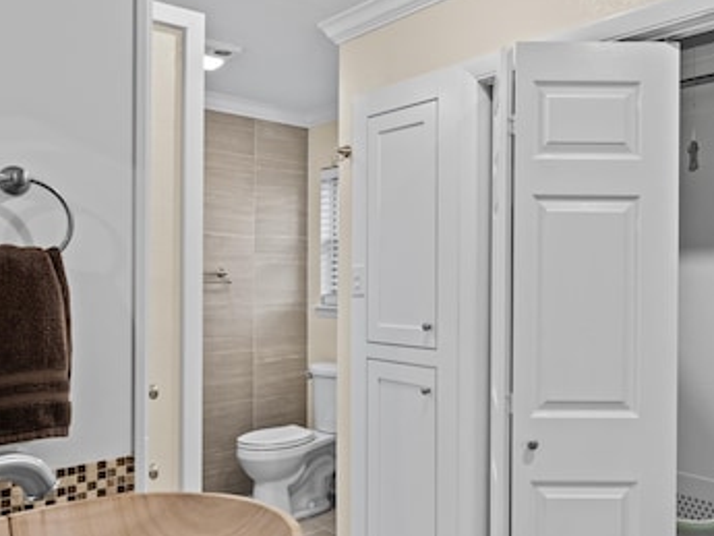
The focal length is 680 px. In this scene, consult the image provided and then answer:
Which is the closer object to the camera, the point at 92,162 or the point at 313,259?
the point at 92,162

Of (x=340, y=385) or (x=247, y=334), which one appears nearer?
(x=340, y=385)

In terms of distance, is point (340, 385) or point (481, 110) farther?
point (340, 385)

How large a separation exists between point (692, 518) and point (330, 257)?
9.13ft

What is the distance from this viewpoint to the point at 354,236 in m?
2.81

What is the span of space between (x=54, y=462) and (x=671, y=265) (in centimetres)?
154

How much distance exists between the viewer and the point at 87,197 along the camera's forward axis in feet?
4.16

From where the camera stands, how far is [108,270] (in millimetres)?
1289

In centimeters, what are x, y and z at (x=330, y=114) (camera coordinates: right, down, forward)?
(-16, -101, 453)

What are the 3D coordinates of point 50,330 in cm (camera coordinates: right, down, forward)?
(-47, 10, 115)

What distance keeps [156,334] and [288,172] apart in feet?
8.53

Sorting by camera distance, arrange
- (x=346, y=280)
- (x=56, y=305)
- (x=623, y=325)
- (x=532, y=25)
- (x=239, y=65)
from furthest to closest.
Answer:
(x=239, y=65) > (x=346, y=280) > (x=532, y=25) > (x=623, y=325) > (x=56, y=305)

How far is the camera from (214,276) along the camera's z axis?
4229 millimetres

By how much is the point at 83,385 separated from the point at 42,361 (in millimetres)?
135

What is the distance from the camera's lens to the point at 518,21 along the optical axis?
2.29 metres

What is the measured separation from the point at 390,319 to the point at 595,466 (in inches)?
40.4

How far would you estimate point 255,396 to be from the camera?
4.41 m

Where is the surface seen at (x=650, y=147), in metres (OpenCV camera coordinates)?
(0.83, -0.34, 1.81)

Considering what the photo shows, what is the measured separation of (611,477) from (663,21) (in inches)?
51.5

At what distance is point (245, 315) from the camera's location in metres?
4.38

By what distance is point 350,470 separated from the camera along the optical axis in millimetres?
2948

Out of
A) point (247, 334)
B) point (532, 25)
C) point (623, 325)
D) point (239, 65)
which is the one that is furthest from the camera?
point (247, 334)

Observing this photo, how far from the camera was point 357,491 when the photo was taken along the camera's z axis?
2782mm
